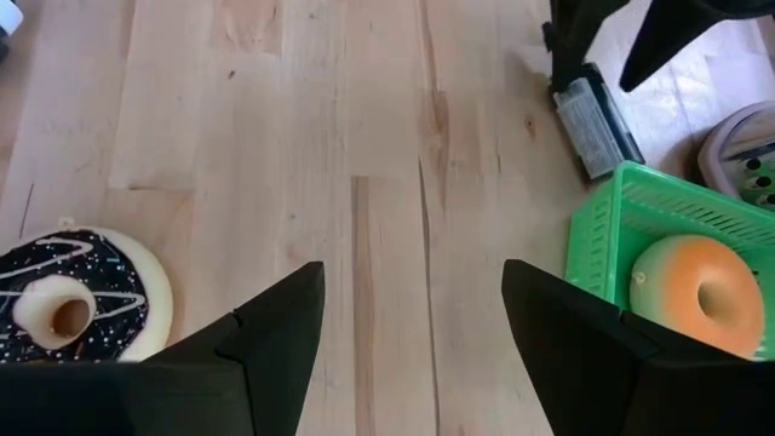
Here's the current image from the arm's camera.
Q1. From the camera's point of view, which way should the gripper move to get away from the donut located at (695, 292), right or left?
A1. Left

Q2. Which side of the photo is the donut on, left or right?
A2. Right

